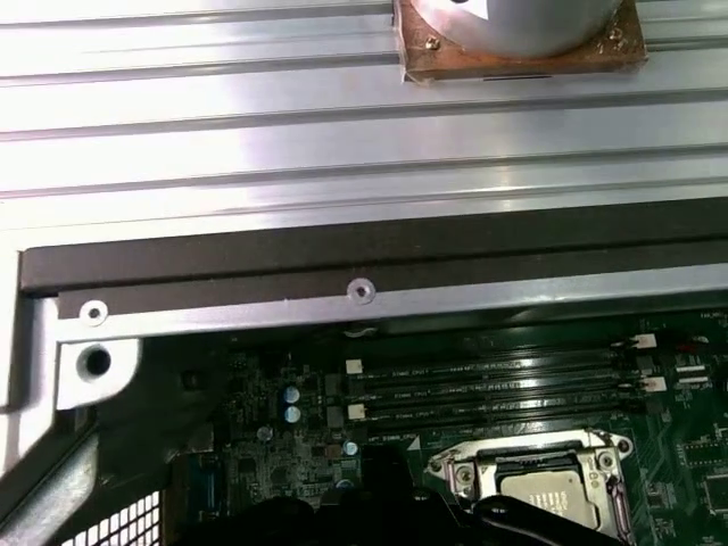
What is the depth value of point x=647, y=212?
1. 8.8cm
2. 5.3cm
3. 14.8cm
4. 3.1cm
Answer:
1. 8.8cm
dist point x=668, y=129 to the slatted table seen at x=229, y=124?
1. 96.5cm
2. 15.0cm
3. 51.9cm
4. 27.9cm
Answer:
4. 27.9cm
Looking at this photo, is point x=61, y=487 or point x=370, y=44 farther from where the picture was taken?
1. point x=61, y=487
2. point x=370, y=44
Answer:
2. point x=370, y=44
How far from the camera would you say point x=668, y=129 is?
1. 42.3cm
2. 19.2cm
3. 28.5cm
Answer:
3. 28.5cm
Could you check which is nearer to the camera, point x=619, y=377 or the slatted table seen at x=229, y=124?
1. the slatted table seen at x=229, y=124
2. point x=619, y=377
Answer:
2. point x=619, y=377
